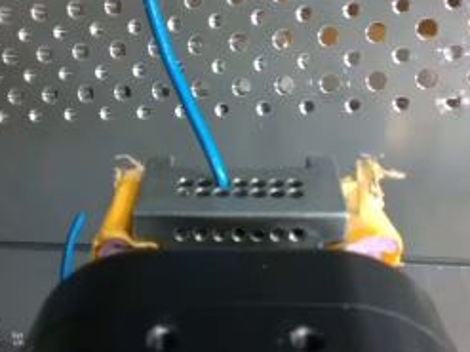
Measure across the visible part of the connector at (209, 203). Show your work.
Physical span ≈ 4.1 cm
Opposite edges: (137, 203), (343, 203)
Span in pixels = 343 - 137 = 206 px
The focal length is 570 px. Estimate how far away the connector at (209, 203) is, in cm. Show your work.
Depth = focal length · physical span / span in pixels = 570 · 4.1 / 206 = 11.3 cm
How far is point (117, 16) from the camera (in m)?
0.27
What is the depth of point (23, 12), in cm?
28.1
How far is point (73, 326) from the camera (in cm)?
7.5
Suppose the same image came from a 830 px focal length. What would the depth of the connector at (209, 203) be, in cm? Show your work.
Depth = focal length · physical span / span in pixels = 830 · 4.1 / 206 = 16.5 cm
